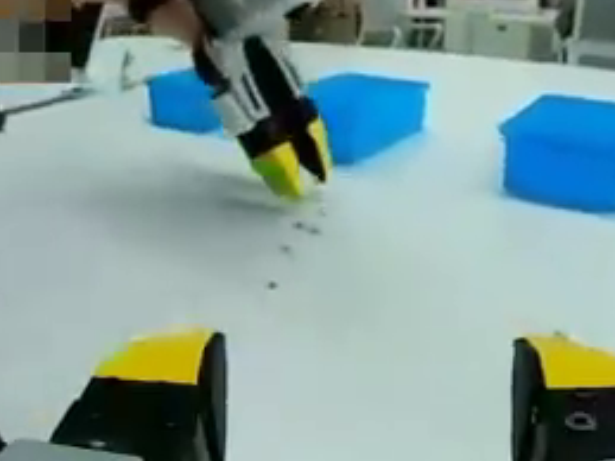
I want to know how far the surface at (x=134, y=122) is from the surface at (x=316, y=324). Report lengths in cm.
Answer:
~47.2 centimeters
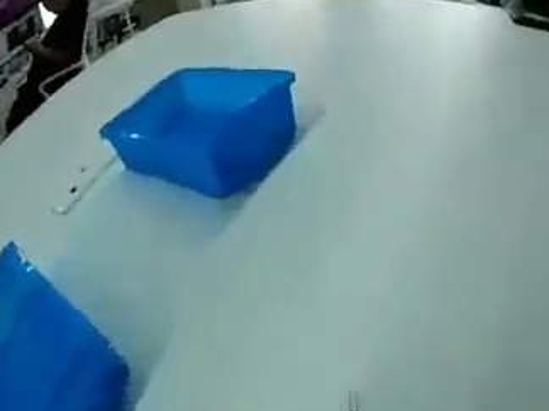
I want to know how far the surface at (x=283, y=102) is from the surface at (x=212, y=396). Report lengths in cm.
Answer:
~23.1 centimeters
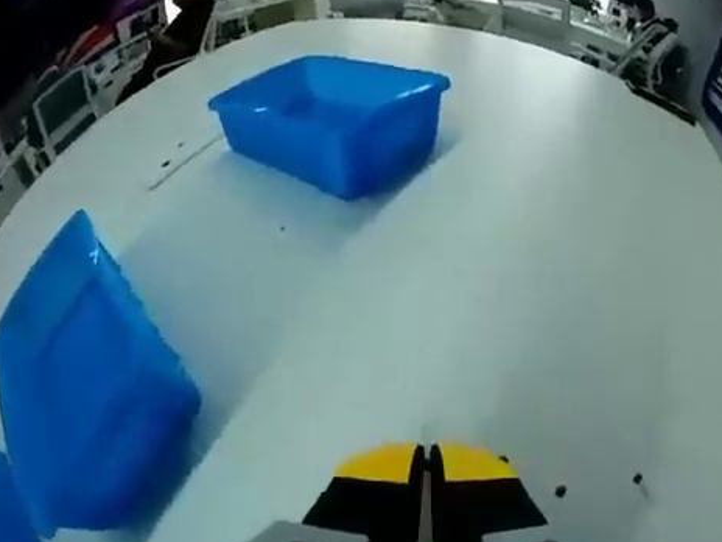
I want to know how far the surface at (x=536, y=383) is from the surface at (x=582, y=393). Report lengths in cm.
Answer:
~2.6 centimeters
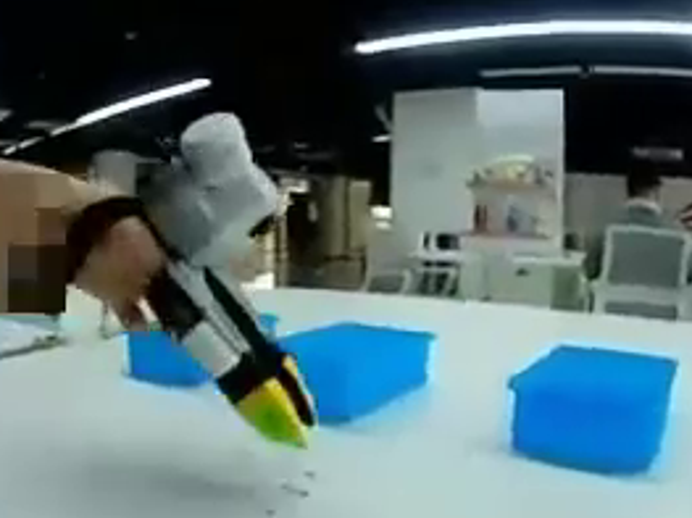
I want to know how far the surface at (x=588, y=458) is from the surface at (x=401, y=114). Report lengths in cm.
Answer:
~463.7 centimeters
